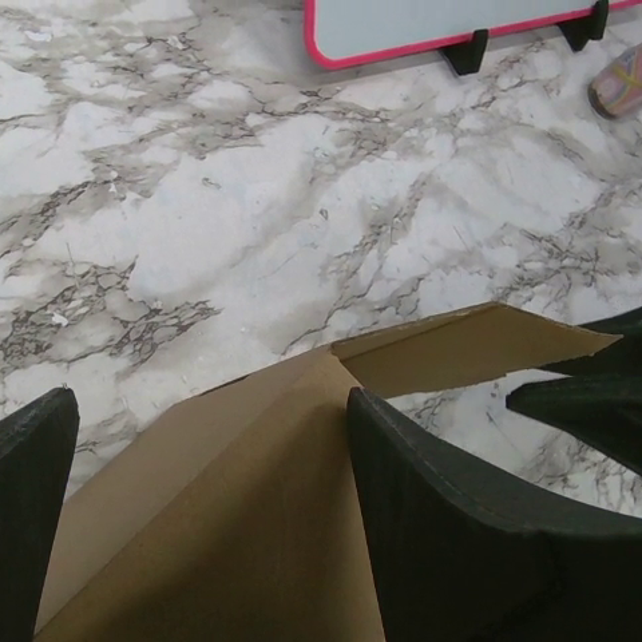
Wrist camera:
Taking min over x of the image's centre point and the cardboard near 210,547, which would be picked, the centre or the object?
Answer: the object
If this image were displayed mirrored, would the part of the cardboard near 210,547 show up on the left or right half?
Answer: right
